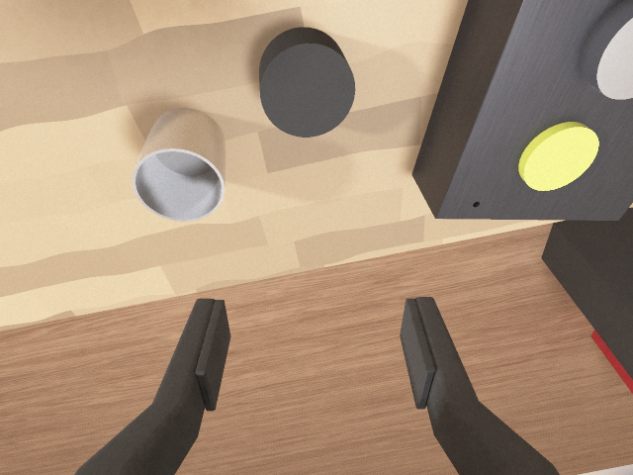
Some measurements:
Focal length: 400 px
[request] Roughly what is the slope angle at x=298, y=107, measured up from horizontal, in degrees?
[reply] 0 degrees
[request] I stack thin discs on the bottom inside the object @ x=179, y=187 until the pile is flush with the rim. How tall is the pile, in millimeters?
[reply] 47 mm
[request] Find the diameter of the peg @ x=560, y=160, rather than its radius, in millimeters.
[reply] 45 mm
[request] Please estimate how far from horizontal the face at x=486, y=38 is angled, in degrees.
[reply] 90 degrees
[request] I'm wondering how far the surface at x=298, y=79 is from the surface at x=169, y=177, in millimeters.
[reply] 112 mm
